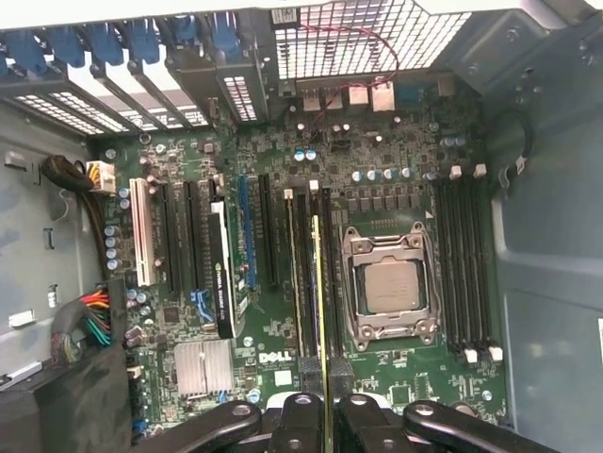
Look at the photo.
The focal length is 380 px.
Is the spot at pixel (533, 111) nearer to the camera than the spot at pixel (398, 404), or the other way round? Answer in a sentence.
Comparing how far the spot at pixel (398, 404) and the spot at pixel (533, 111) are from the camera, the nearer is the spot at pixel (533, 111).
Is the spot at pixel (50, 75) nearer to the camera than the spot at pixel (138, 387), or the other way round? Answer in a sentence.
Comparing how far the spot at pixel (138, 387) and the spot at pixel (50, 75) are from the camera, the nearer is the spot at pixel (50, 75).
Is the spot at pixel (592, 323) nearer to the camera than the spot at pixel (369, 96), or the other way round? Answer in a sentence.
Comparing how far the spot at pixel (369, 96) and the spot at pixel (592, 323) are from the camera, the nearer is the spot at pixel (592, 323).
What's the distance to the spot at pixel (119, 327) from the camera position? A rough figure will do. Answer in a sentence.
The spot at pixel (119, 327) sits 0.29 meters from the camera.
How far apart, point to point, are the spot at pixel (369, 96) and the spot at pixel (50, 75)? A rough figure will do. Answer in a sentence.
distance from the spot at pixel (369, 96) to the spot at pixel (50, 75) is roughly 0.21 meters
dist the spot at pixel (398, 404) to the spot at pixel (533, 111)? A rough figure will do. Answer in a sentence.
The direct distance between the spot at pixel (398, 404) and the spot at pixel (533, 111) works out to 0.24 meters.
